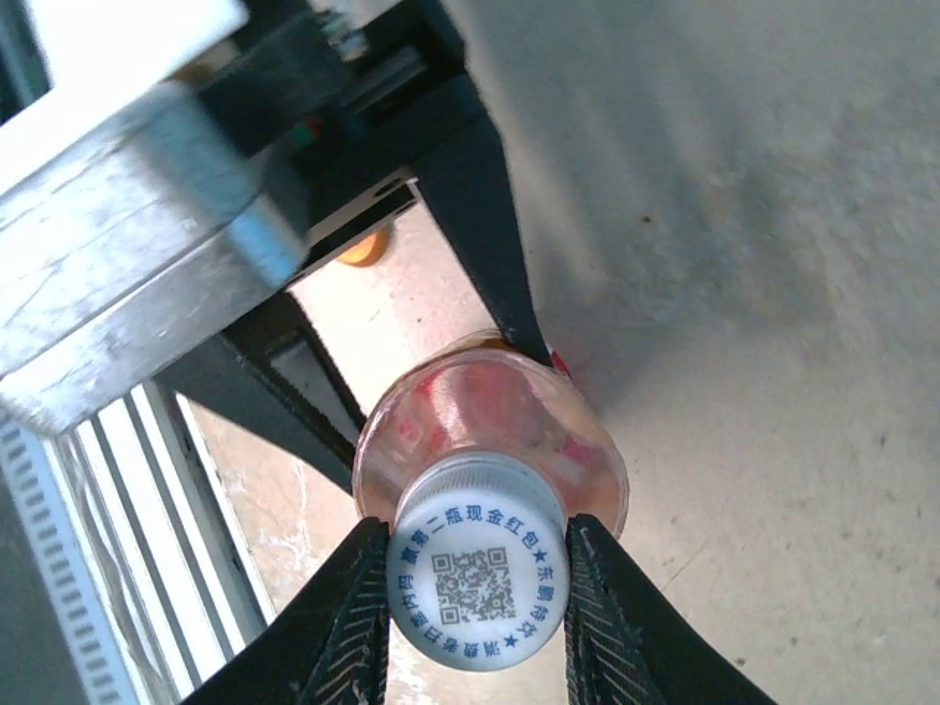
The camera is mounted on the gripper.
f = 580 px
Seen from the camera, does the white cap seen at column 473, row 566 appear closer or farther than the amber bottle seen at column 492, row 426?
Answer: closer
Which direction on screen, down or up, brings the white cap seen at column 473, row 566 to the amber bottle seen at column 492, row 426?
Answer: up
